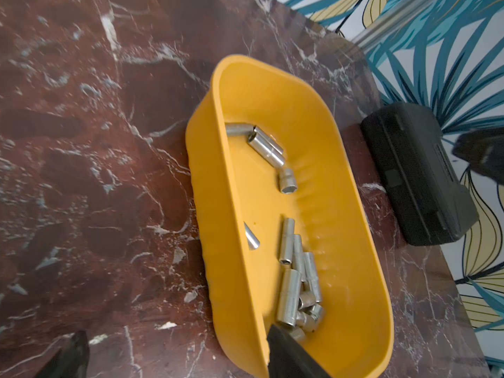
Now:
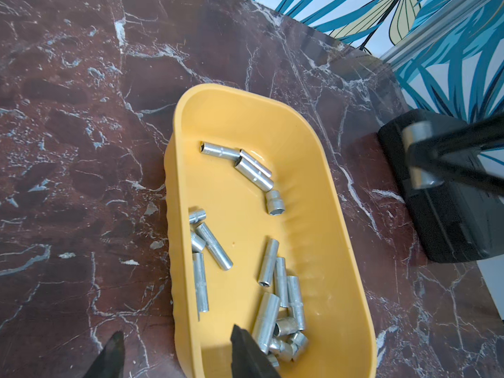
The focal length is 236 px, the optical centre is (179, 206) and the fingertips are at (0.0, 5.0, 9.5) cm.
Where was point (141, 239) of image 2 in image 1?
[174, 294]
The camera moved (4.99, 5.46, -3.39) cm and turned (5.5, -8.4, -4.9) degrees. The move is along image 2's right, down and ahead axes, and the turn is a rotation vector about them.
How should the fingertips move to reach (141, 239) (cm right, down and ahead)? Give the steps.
Match in image 1: (174, 294)
Lens distortion: small
Corrected for the turn = (174, 294) rotated by (-5.5, 8.4, 4.9) degrees = (200, 322)
Shift in y = 322 - 239 = 83 px
Pixels from centre = 322 - 206 = 116 px
Depth = (focal length * move down - pixels from centre * move ahead) / shift = (236 * 5.46 - 116 * (-3.39)) / 83 = (1288.56 - (-393.24)) / 83 = 1681.8 / 83 = 20.3 cm
Right of the camera = (x - centre x) * depth / focal length = (141 - 179) * 20.3 / 236 = -3.3 cm
Down from the camera = (y - centre y) * depth / focal length = (239 - 206) * 20.3 / 236 = 2.8 cm
Offset = (right, down, depth) - fingertips = (-3.3, 2.8, 20.3) - (0.0, 5.0, 9.5) = (-3.3, -2.2, 10.8) cm
Between the fingers? no
